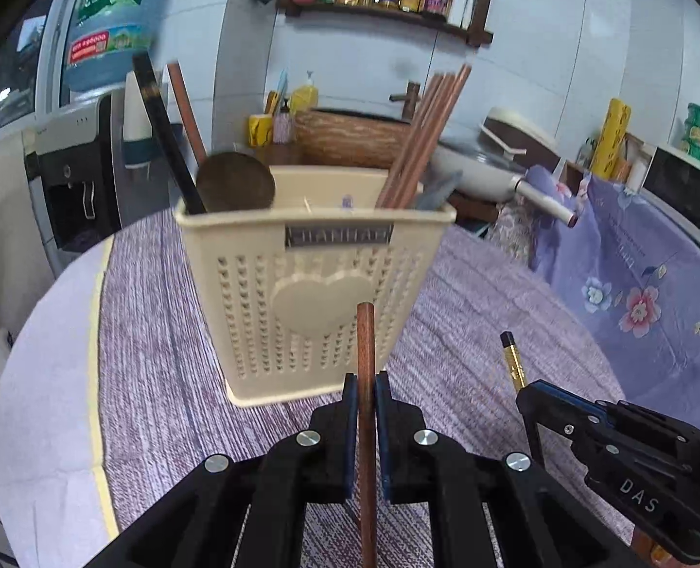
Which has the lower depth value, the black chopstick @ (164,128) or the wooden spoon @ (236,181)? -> The black chopstick.
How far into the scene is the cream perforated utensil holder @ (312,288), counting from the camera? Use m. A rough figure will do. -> 0.15m.
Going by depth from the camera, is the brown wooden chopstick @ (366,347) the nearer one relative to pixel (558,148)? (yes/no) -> Yes.
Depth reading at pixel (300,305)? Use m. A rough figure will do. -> 0.16m.
